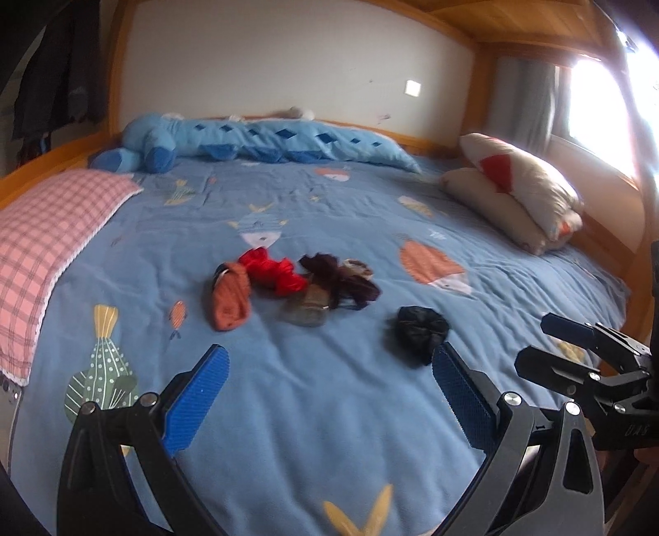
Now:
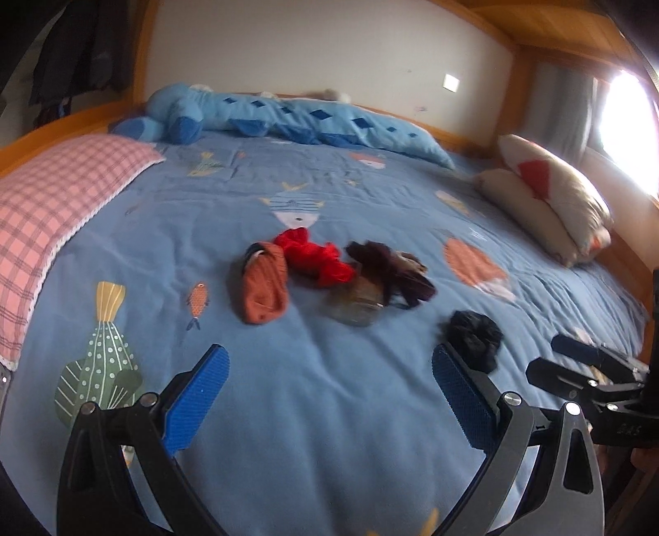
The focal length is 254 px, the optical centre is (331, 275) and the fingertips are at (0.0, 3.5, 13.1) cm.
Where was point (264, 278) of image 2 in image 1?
[230, 292]
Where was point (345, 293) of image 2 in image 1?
[300, 300]
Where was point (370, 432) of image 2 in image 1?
[321, 414]
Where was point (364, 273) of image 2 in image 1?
[315, 282]
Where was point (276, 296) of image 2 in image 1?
[240, 306]
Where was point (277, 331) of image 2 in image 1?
[242, 335]
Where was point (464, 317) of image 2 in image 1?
[409, 312]
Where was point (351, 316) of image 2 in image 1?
[303, 319]
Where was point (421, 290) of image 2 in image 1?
[365, 291]
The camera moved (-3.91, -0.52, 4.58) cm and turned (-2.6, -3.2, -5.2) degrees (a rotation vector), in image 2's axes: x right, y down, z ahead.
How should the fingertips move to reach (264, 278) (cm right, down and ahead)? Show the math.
Same point in image 1: (230, 292)
Lens distortion: too large to triangulate
Estimated depth ~ 25.0 cm
Right of the camera = (x - centre x) * depth / focal length = (264 - 331) * 25.0 / 254 = -6.6 cm
Down from the camera = (y - centre y) * depth / focal length = (278 - 275) * 25.0 / 254 = 0.3 cm
From the fingertips = (right, down, depth) - fingertips = (-6.6, 0.3, 25.0) - (0.0, 3.5, 13.1) = (-6.6, -3.2, 11.9) cm
If I closed now, would that point be between the fingertips? no
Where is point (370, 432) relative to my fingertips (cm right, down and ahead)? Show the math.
Same point in image 1: (321, 414)
Lens distortion: too large to triangulate
Estimated depth ~ 17.0 cm
Right of the camera ~ 3.1 cm
Down from the camera ~ 12.3 cm
From the fingertips = (right, down, depth) - fingertips = (3.1, 12.3, 17.0) - (0.0, 3.5, 13.1) = (3.1, 8.8, 3.9) cm
If I closed now, would that point be between the fingertips? no
